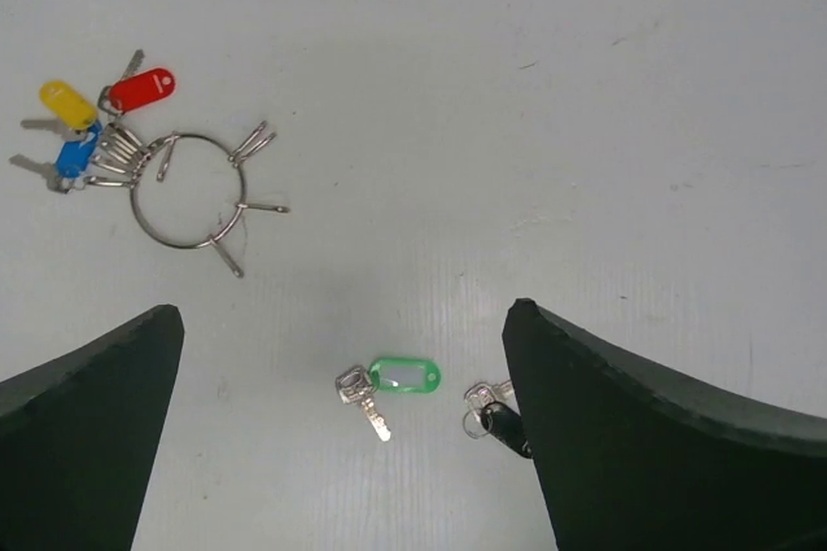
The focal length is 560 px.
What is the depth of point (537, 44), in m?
0.40
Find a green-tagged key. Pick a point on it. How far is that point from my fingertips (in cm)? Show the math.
Where the fingertips would meet: pixel (340, 311), depth ≈ 14.9 cm
Green-tagged key: pixel (399, 375), depth ≈ 38.5 cm
Ahead = object depth - fingertip depth = 38.5 - 14.9 = 23.6 cm
Right of the fingertips ≈ 3.9 cm
Down from the fingertips ≈ 7.2 cm
Straight-line distance = √(ahead² + right² + down²) = √(23.6² + 3.9² + 7.2²) = 25.0 cm
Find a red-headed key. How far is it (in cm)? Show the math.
Pixel: (148, 87)
Edges: (109, 102), (173, 77)
Size in pixels = √((173 - 109)² + (102 - 77)²) = 69 px
Physical size ≈ 4.9 cm
Distance from the camera = focal length × physical size / size in pixels = 560 × 4.9 / 69 = 39.8 cm
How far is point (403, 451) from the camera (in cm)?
38.2
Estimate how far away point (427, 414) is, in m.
0.38
